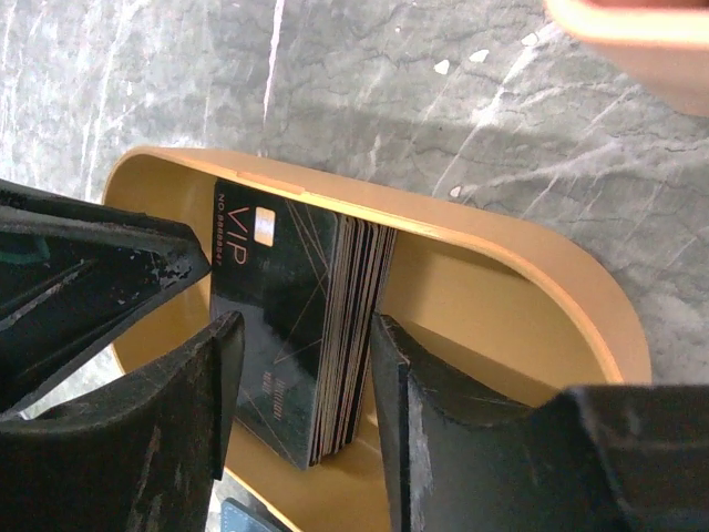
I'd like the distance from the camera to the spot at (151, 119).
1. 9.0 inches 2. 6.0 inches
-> 1.
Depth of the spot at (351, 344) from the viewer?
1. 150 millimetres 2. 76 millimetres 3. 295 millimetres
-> 1.
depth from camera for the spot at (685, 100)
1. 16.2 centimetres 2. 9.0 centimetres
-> 2.
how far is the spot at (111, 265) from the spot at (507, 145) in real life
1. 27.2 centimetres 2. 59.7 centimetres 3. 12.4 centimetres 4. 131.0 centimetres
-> 3.
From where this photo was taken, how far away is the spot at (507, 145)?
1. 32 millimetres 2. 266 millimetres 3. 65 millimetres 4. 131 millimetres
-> 4.
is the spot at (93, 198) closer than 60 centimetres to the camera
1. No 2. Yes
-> 2.
